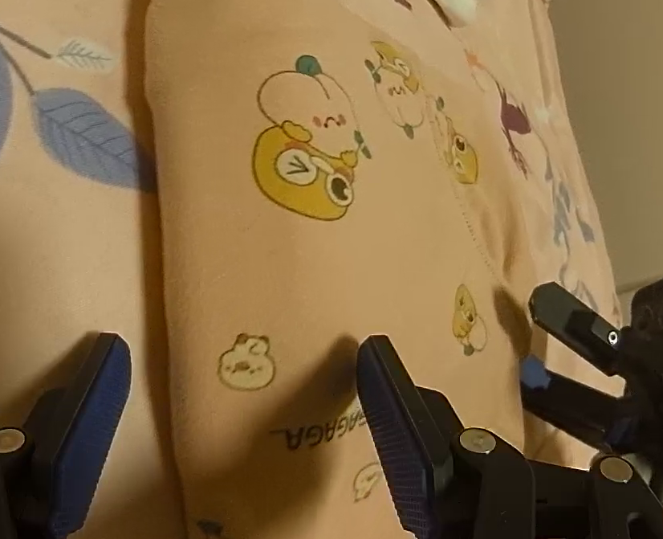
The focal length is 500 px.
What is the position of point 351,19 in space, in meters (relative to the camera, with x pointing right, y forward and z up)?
(0.011, 0.179, 0.098)

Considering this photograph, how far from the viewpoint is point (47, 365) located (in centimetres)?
9.5

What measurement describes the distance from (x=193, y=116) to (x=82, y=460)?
0.299 ft

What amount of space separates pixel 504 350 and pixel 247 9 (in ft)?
0.56

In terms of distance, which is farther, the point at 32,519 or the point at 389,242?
the point at 389,242

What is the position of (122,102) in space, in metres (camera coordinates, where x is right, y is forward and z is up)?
(-0.061, 0.131, 0.049)

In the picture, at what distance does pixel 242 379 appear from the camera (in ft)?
0.38

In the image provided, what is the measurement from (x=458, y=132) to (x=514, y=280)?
80mm

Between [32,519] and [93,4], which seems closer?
[32,519]

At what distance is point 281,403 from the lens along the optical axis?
11.9 cm

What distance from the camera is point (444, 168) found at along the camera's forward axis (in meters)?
0.22

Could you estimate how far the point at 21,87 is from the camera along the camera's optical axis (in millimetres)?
106

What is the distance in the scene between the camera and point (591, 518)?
0.226 ft

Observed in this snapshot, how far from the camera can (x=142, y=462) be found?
107 mm

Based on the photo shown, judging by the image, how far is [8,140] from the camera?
101 mm

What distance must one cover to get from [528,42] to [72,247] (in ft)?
2.13

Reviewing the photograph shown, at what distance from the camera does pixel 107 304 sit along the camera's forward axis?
0.365 ft

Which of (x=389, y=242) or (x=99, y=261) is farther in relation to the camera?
(x=389, y=242)

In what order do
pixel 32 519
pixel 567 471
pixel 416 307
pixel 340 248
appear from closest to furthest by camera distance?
pixel 32 519 < pixel 567 471 < pixel 340 248 < pixel 416 307

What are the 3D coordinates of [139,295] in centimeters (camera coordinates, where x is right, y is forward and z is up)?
(-4.8, 11.9, -0.7)

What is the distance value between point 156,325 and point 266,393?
0.03 metres

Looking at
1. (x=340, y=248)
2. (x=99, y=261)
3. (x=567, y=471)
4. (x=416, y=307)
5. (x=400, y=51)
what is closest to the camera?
(x=567, y=471)
